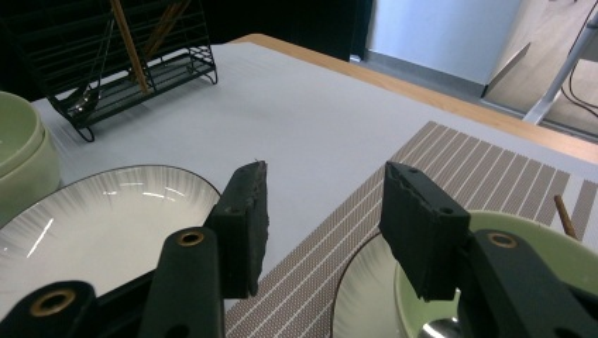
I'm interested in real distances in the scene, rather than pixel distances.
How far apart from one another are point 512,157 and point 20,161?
46.8 centimetres

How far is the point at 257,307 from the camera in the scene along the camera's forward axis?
0.22 metres

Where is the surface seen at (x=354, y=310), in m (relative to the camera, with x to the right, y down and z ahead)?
(0.037, 0.094, 0.200)

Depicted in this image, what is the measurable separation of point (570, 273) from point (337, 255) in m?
0.14

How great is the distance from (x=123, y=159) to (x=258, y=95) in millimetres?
199

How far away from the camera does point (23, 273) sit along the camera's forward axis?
8.98 inches

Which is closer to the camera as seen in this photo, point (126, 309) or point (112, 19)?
point (126, 309)

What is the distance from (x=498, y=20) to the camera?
55.59 inches

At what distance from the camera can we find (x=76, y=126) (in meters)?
0.35

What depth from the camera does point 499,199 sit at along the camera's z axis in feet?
0.95

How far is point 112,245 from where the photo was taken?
25.0 cm

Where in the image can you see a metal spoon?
(436, 330)

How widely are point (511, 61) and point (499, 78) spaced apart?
0.15 meters

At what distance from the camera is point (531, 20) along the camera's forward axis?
173.0 centimetres

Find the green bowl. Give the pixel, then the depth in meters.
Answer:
(557, 247), 0.174 meters

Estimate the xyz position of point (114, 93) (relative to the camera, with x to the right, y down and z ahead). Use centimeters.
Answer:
(-25.6, -10.4, 42.7)

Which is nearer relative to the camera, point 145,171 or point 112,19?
point 145,171

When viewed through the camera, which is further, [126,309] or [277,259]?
[277,259]

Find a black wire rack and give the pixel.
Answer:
[133,48]

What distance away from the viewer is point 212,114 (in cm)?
41.2
